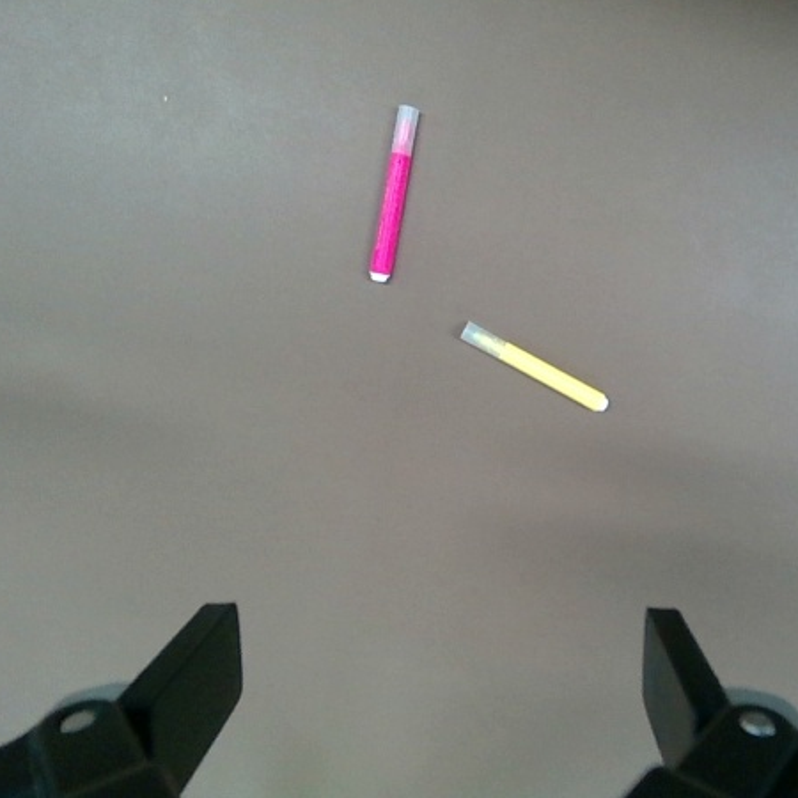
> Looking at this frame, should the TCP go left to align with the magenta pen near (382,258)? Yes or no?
yes
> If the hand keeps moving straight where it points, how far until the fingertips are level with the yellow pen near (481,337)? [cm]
39.8 cm
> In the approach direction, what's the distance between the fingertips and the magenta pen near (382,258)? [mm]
385 mm
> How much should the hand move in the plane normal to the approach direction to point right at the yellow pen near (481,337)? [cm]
0.3 cm right, then 4.4 cm up
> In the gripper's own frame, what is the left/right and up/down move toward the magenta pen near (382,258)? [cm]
7.4 cm left, then 10.7 cm up
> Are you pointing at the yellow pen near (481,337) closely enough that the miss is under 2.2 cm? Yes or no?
no
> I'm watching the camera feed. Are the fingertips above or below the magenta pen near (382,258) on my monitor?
below
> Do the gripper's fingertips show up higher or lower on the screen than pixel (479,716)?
higher
